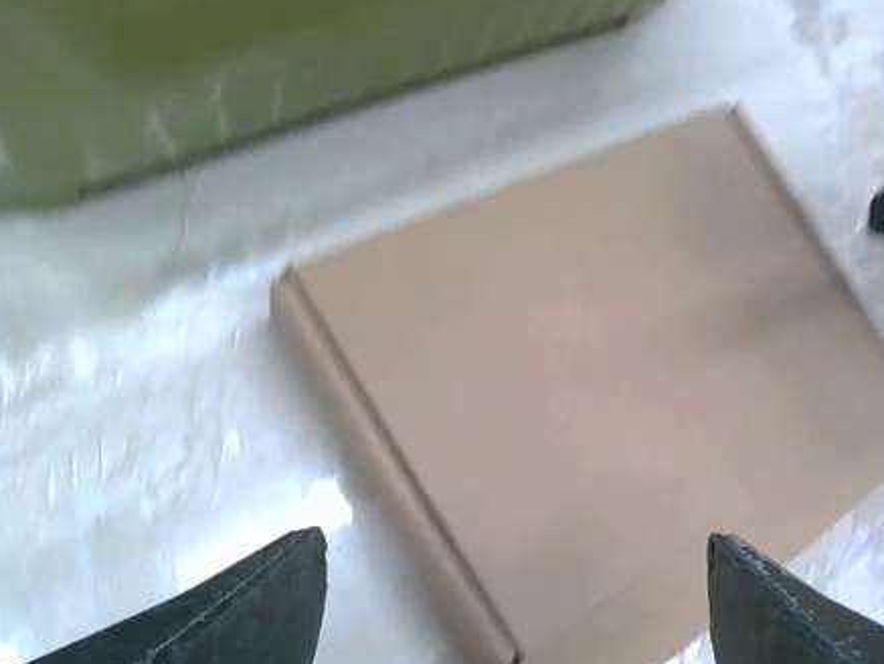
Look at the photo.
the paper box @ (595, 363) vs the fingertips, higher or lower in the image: higher
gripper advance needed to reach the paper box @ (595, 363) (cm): 11
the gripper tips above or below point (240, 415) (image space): below
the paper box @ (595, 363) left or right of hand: right
